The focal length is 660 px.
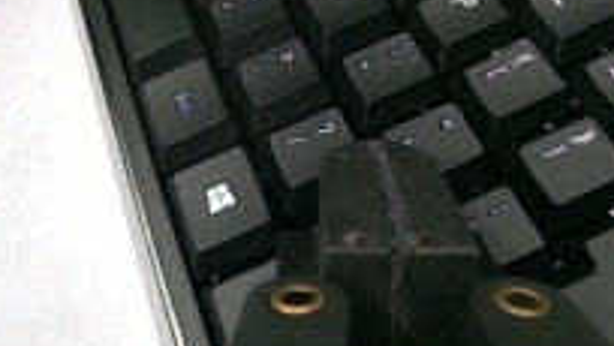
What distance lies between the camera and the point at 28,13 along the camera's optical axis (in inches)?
6.92

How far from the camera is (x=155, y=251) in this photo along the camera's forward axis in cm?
12.2

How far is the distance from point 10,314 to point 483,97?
10.2cm

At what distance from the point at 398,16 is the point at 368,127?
0.03 metres

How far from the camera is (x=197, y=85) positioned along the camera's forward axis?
133 mm

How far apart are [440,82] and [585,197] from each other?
0.117 ft

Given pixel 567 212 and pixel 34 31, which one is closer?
pixel 567 212

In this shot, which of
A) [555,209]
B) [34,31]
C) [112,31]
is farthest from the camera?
[34,31]

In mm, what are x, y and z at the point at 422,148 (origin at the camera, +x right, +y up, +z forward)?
(21, 4, 116)

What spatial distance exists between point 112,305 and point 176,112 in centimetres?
4.0

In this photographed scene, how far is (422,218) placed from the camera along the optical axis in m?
0.07

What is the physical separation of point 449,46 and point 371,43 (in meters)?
0.02

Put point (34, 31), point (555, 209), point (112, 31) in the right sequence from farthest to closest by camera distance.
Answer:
point (34, 31) > point (112, 31) > point (555, 209)

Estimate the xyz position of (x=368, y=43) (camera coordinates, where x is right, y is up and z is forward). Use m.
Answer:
(0.013, 0.027, 0.133)

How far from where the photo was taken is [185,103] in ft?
0.43

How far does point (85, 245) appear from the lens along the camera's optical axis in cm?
13.8

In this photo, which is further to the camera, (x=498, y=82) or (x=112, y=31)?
(x=112, y=31)

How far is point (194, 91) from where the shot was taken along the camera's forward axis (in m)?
0.13

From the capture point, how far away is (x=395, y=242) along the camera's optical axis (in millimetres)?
70

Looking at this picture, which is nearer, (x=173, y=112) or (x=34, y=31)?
(x=173, y=112)

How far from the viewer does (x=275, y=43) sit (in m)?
0.14

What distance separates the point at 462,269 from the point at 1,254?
0.11 meters

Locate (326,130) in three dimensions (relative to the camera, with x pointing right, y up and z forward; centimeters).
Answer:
(0.4, 0.8, 12.1)
